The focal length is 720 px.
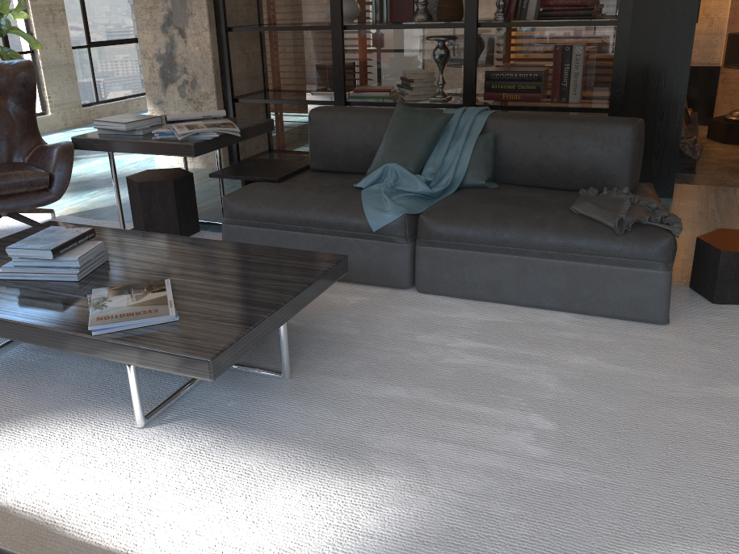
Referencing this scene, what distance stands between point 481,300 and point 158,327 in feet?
4.67

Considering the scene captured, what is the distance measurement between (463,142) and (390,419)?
5.22 feet

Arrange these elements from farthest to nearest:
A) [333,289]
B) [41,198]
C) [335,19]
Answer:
[335,19], [41,198], [333,289]

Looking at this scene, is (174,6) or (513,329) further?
(174,6)

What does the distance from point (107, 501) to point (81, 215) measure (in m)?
3.03

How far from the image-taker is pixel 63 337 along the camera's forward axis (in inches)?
84.2

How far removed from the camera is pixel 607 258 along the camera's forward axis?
2775mm

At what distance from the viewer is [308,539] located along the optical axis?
1.72 metres

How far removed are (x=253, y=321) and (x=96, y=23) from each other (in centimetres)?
724

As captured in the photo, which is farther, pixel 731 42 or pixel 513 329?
pixel 731 42

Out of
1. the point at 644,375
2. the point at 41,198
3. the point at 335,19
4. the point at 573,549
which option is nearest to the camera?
the point at 573,549

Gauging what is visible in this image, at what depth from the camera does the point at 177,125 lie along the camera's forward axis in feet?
12.0

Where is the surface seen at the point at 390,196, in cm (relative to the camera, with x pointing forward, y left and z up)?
(322, -9, 36)

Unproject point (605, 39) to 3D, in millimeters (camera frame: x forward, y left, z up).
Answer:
(4881, -1594, 1602)

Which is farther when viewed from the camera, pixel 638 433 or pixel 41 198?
pixel 41 198

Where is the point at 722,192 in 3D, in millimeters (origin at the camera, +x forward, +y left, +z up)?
(4572, -2235, 534)

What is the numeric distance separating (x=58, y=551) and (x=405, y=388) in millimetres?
1134

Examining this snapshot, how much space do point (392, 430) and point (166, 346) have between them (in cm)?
71

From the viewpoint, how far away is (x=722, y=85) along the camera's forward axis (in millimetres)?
9104

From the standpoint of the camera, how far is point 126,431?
7.12ft

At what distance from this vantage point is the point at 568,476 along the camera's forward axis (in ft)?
6.32

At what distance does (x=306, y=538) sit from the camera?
67.9 inches

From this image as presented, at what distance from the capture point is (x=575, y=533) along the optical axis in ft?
5.64
